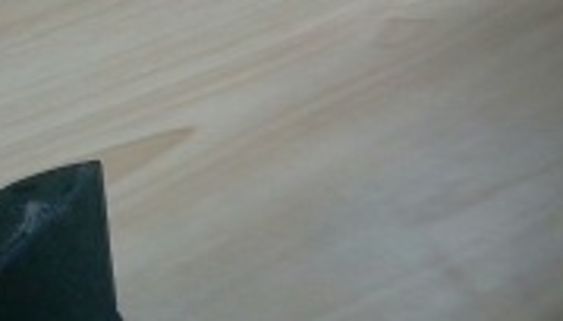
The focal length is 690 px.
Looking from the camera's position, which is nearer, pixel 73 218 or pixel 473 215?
pixel 73 218

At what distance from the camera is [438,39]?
0.686ft

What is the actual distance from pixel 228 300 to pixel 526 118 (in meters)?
0.099

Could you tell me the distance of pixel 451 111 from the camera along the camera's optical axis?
0.191 meters

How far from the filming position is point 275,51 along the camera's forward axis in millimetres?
205

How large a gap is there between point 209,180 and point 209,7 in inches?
2.60

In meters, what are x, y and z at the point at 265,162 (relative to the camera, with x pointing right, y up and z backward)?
(-0.004, -0.001, -0.180)

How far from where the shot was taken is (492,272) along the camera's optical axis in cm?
16.0

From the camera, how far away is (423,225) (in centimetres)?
16.8

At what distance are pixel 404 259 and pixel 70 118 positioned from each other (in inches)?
3.78

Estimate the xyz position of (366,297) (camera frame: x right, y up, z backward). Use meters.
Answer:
(0.020, -0.032, -0.156)

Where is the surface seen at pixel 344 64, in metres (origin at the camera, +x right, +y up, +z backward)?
(0.019, 0.028, -0.202)

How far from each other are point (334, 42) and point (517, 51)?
5.7cm

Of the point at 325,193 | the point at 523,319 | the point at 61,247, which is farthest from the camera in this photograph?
the point at 325,193

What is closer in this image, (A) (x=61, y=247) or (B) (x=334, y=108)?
(A) (x=61, y=247)

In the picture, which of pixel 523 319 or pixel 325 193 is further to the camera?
pixel 325 193

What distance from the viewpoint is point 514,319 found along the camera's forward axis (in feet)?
0.501

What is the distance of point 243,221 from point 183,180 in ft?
0.065

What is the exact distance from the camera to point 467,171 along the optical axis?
178 mm

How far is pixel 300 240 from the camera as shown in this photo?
0.166m

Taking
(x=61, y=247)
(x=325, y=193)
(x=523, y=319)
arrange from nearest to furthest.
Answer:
(x=61, y=247), (x=523, y=319), (x=325, y=193)

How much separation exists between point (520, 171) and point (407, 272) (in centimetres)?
4.5

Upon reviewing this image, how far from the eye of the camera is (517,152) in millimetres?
182
